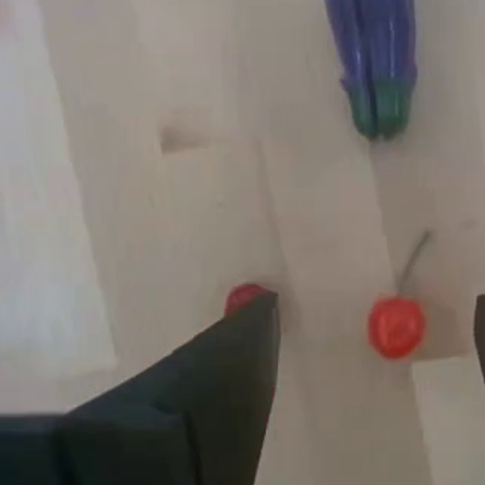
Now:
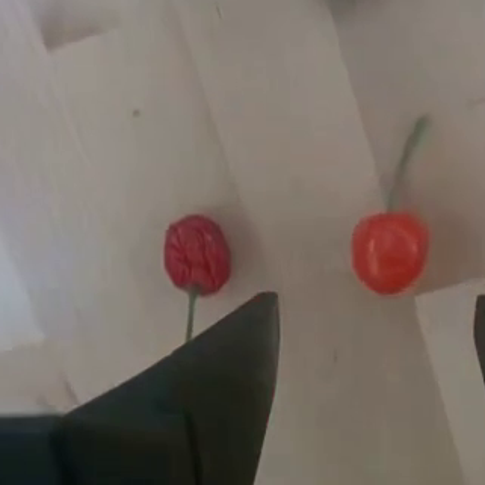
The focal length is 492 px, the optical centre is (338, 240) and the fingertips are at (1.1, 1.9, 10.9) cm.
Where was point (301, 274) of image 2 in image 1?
[327, 336]
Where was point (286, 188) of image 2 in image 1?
[323, 272]
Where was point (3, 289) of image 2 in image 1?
[91, 322]
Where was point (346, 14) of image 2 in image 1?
[380, 160]
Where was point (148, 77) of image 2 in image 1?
[232, 182]
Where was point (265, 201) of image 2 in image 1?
[307, 280]
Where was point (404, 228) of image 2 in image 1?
[408, 310]
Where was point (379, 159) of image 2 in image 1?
[394, 260]
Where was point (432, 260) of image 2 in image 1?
[427, 337]
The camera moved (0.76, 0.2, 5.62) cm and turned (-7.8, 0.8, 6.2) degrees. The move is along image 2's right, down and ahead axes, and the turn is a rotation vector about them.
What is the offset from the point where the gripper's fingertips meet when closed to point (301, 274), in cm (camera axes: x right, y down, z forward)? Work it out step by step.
Same point in image 1: (327, 336)
Lens distortion: small
With the camera's turn undone = (327, 336) rotated by (7.8, -0.8, -6.2) degrees = (327, 269)
Parallax in x = 327 - 301 = 26 px
Pixels from centre = 327 - 338 = -11 px
Depth = (focal length * move right - pixels from centre * move ahead) / parallax = (492 * 0.76 - (-11) * 5.62) / 26 = (373.92 - (-61.82)) / 26 = 435.74 / 26 = 16.8 cm
Right of the camera = (x - centre x) * depth / focal length = (301 - 338) * 16.8 / 492 = -1.3 cm
Down from the camera = (y - centre y) * depth / focal length = (274 - 240) * 16.8 / 492 = 1.2 cm
From the fingertips = (right, down, depth) - fingertips = (-1.3, 1.2, 16.8) - (1.1, 1.9, 10.9) = (-2.4, -0.7, 5.9) cm
Between the fingers? no
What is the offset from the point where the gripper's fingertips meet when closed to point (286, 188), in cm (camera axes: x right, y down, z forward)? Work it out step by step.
Same point in image 1: (323, 272)
Lens distortion: small
With the camera's turn undone = (323, 272) rotated by (7.8, -0.8, -6.2) degrees = (316, 207)
Parallax in x = 316 - 286 = 30 px
Pixels from centre = 316 - 338 = -22 px
Depth = (focal length * move right - pixels from centre * move ahead) / parallax = (492 * 0.76 - (-22) * 5.62) / 30 = (373.92 - (-123.64)) / 30 = 497.56 / 30 = 16.6 cm
Right of the camera = (x - centre x) * depth / focal length = (286 - 338) * 16.6 / 492 = -1.8 cm
Down from the camera = (y - centre y) * depth / focal length = (188 - 240) * 16.6 / 492 = -1.8 cm
From the fingertips = (right, down, depth) - fingertips = (-1.8, -1.8, 16.6) - (1.1, 1.9, 10.9) = (-2.9, -3.7, 5.7) cm
Between the fingers? no
